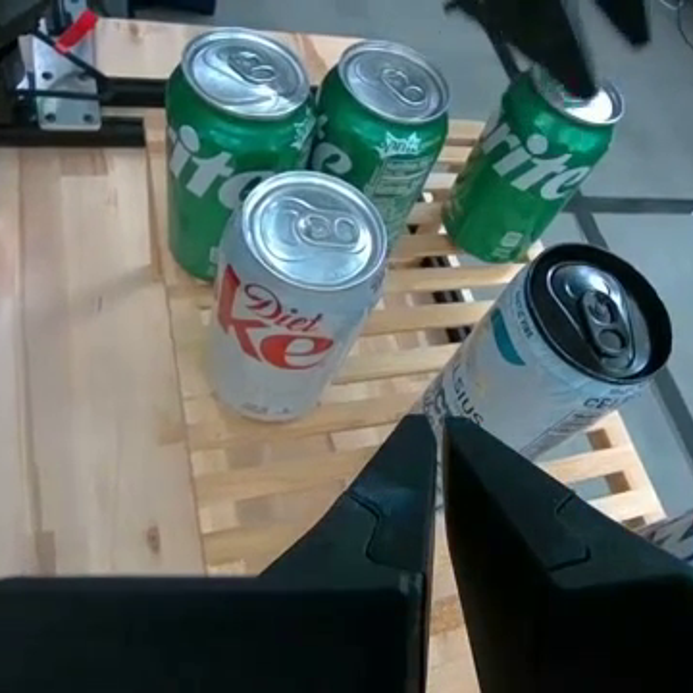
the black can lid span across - 0.05 meters
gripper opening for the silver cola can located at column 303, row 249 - 0.06 meters
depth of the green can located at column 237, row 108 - 0.25 meters
